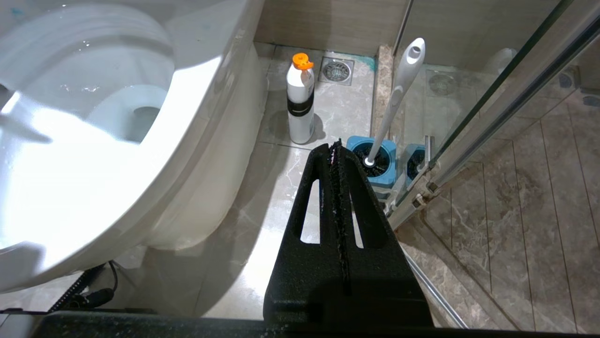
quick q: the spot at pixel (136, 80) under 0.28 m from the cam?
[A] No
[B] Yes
A
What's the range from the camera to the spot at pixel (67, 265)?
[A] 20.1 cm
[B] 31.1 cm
B
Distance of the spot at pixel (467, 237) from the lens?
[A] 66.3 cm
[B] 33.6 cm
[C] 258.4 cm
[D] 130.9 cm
A
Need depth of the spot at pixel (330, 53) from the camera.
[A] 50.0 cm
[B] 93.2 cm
B
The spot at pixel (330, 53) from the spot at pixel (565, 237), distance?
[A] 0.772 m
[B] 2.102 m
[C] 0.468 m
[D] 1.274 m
A
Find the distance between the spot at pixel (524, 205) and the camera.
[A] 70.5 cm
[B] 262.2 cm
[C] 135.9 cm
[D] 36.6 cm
A
